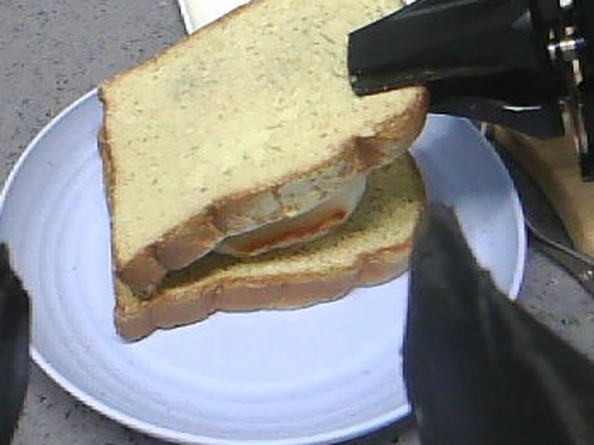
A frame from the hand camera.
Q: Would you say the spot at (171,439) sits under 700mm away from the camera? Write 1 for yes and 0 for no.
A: 1
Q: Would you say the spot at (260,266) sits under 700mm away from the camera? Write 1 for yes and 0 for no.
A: 1
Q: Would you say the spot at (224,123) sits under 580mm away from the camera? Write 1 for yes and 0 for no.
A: 1
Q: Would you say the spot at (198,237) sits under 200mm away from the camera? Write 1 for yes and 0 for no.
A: 0
